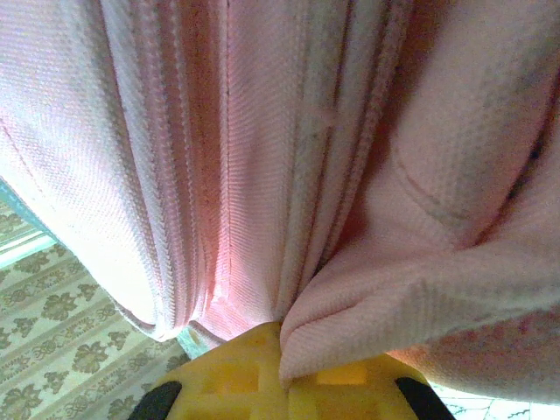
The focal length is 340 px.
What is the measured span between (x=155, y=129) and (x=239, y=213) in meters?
0.028

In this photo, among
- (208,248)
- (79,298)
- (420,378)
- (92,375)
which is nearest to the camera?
(420,378)

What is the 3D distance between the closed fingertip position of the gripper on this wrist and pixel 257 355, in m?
0.023

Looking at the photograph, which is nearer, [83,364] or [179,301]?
[179,301]

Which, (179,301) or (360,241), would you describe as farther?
(179,301)

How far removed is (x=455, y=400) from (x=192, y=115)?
0.773 ft

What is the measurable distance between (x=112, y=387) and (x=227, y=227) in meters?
0.827

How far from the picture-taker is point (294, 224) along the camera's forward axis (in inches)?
2.77

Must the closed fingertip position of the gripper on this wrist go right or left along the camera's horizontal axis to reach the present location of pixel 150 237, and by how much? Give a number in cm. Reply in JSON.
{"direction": "left", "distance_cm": 3.2}

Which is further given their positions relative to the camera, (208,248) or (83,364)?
(83,364)

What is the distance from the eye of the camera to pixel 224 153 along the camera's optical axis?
0.073 meters

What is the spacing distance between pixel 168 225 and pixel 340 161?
0.134 feet

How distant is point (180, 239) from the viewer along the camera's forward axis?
3.18 inches

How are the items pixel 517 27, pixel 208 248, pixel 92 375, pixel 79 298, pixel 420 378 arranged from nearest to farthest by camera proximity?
pixel 517 27 → pixel 420 378 → pixel 208 248 → pixel 92 375 → pixel 79 298

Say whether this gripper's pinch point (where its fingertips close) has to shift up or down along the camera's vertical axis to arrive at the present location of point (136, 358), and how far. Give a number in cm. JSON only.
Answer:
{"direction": "down", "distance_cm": 30.4}

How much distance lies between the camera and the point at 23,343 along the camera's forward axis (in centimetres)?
72.3

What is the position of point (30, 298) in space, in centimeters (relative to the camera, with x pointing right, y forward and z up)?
(-57.7, 77.2, -20.4)

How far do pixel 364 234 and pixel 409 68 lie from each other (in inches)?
1.28

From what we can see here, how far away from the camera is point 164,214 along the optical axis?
0.074 m

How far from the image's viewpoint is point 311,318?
0.216 ft

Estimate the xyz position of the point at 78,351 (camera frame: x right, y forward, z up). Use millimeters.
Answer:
(-451, 746, -312)

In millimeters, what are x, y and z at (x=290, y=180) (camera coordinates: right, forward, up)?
(2, 66, 6)

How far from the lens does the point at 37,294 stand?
0.780 m

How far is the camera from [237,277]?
0.306 ft

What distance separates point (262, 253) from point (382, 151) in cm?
3.6

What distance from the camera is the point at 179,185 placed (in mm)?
72

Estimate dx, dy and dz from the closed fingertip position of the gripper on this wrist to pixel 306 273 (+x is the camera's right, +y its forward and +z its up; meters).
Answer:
(0.004, -0.016, 0.021)
